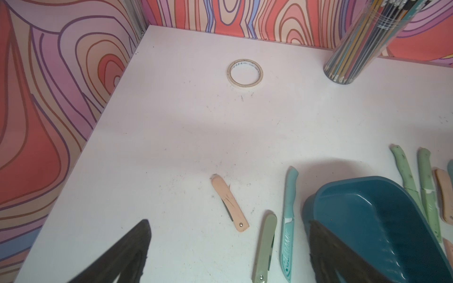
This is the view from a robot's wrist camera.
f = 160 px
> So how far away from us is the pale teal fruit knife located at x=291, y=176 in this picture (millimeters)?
300 mm
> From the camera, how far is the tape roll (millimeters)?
418 mm
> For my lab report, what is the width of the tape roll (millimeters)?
91 mm
